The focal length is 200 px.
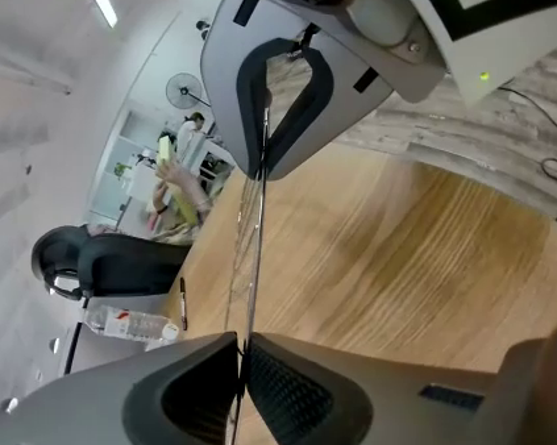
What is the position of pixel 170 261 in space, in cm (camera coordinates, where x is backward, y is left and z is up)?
(-47.8, 29.0, -10.4)

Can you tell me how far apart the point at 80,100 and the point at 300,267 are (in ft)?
16.983

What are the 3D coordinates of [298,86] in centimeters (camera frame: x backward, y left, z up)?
(-195.9, -25.6, 146.4)

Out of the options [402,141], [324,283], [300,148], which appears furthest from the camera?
[402,141]

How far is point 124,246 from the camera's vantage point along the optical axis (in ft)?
1.281

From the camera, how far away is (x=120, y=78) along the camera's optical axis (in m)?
2.761

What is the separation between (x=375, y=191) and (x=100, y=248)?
0.538 metres

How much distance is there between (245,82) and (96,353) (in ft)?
2.619

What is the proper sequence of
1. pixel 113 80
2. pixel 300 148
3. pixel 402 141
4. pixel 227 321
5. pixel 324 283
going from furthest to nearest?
pixel 113 80 > pixel 402 141 > pixel 227 321 > pixel 324 283 > pixel 300 148

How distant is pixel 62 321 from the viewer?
9.729 ft

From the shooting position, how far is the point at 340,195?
0.200 meters

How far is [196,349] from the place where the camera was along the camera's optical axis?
0.250 ft

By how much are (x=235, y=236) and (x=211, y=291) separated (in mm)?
106

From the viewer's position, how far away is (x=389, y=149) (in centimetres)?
97.7

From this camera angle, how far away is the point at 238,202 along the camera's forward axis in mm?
356

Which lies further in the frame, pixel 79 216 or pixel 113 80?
pixel 79 216

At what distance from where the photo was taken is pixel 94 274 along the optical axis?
37.8cm

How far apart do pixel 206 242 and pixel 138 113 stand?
4.792 meters

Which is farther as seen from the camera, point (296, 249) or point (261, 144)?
point (296, 249)

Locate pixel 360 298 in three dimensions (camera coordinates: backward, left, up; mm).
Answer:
(-148, -66, -58)

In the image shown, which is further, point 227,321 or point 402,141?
point 402,141

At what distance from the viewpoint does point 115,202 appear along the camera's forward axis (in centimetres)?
414.4

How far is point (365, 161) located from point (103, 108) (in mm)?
5027
